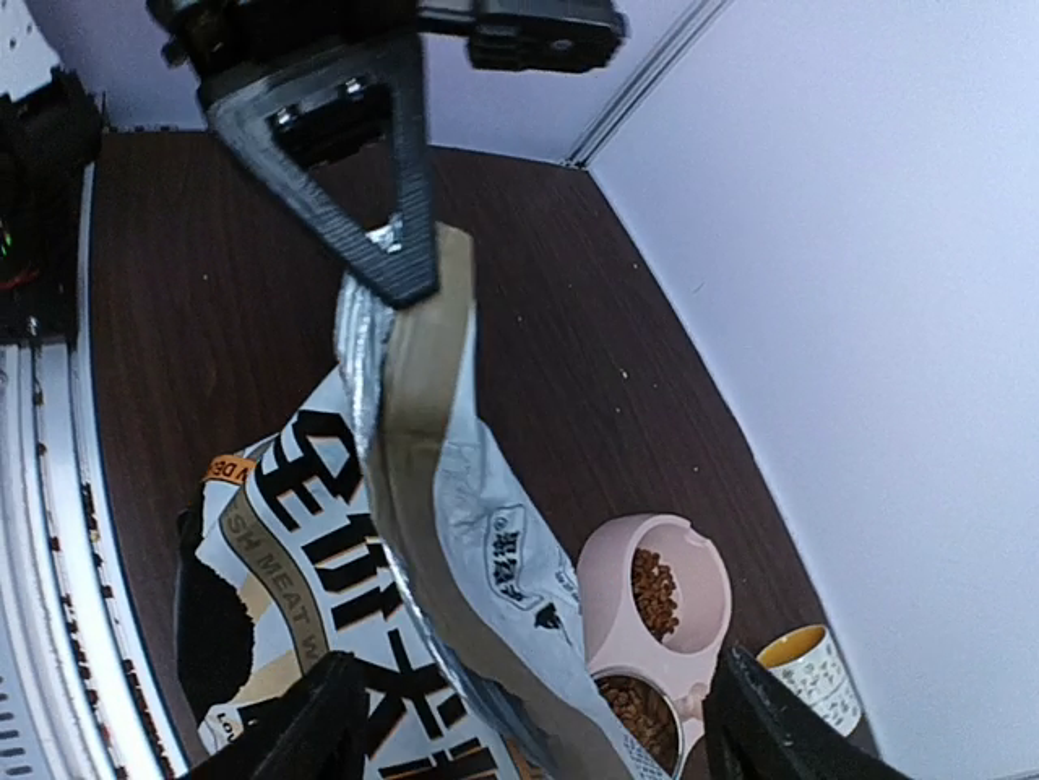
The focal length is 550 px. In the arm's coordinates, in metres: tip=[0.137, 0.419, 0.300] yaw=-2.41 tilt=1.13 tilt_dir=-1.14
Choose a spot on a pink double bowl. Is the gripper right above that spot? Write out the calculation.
Pink double bowl: at (676, 665)
Where the gripper would land: (457, 691)
Gap right in the picture ≈ 0.285 m
Gap up in the picture ≈ 0.040 m
Picture right, in the arm's axes = (cos(yaw), sin(yaw)) = (cos(-2.41), sin(-2.41)) = (-0.744, -0.668)
Picture up, in the arm's axes = (-sin(yaw), cos(yaw)) = (0.668, -0.744)
Move = gap right × picture right + gap up × picture up = 0.285 × (-0.744, -0.668) + 0.040 × (0.668, -0.744) = (-0.185, -0.220) m
New position = tip + move = (0.137, 0.419) + (-0.185, -0.220) = (-0.048, 0.199) m
Length of the move = √((-0.185)² + (-0.220)²) = 0.287 m
Lined up (within 0.02 m)? 0.287 ≥ 0.02, so no
